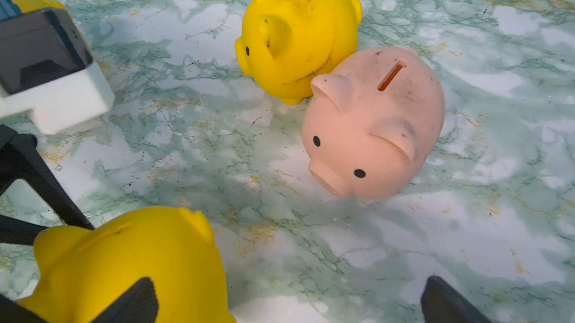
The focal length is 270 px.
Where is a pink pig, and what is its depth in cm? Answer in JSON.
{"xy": [374, 115], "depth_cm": 17.7}
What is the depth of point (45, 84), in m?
0.118
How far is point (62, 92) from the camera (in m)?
0.122
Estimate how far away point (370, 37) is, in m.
0.333
